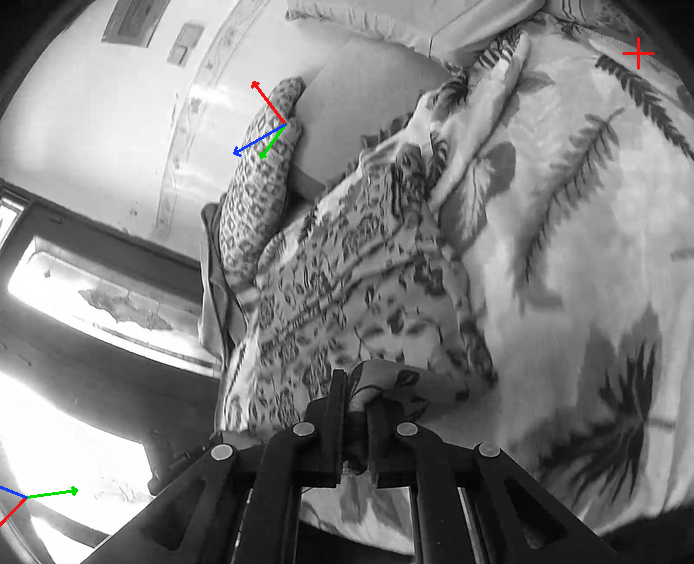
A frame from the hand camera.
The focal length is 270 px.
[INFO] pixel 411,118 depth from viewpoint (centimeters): 40.6
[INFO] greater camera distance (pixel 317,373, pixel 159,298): pixel 159,298
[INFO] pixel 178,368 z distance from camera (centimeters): 105.1
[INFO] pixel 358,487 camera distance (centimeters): 24.0
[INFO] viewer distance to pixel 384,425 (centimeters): 8.0
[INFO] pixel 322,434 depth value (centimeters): 7.6
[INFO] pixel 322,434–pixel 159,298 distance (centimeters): 142.3
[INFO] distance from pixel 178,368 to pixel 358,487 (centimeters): 116.5
